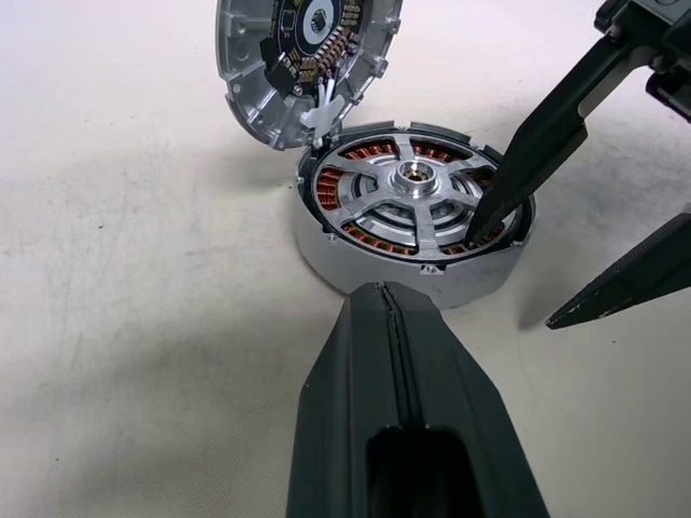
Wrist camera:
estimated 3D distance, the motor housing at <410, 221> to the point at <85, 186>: 0.15m
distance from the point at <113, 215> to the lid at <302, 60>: 0.11m
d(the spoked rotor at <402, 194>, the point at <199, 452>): 0.11m
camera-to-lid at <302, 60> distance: 0.16m
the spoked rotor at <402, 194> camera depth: 0.17m
